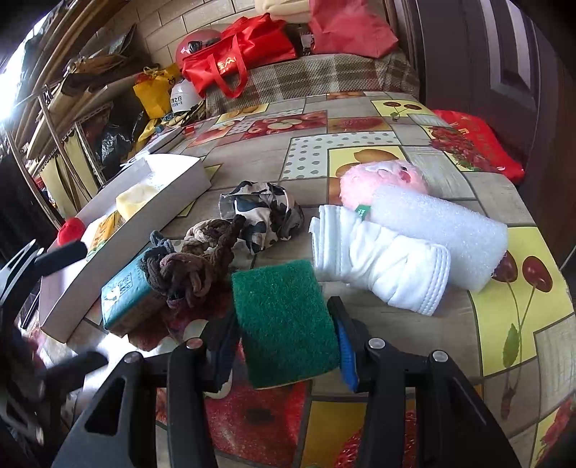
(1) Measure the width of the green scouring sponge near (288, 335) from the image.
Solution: 1.6 in
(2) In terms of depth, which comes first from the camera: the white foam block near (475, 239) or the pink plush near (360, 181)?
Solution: The white foam block
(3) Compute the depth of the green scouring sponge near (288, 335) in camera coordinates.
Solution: 3.5 in
